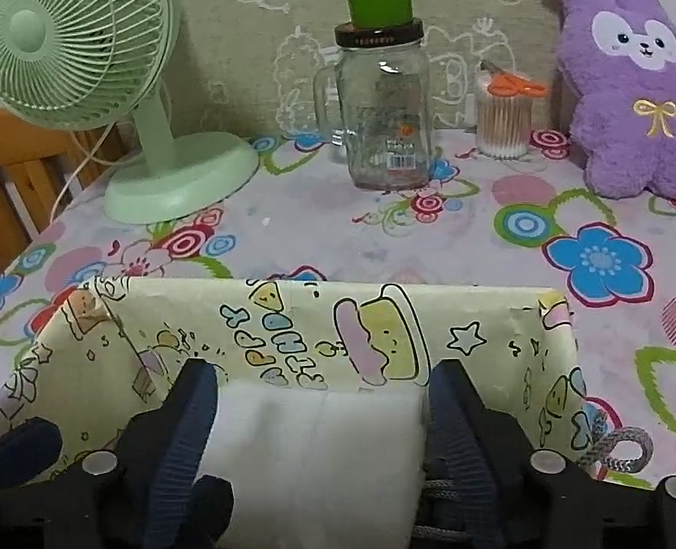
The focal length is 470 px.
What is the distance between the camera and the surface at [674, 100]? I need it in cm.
30.7 centimetres
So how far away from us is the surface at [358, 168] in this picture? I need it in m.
0.395 metres
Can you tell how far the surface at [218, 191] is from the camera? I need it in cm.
43.4 centimetres
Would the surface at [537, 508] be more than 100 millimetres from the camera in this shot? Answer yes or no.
no
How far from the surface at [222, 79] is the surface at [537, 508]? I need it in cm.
54.3 centimetres
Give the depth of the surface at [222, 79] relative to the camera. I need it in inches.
20.1 inches
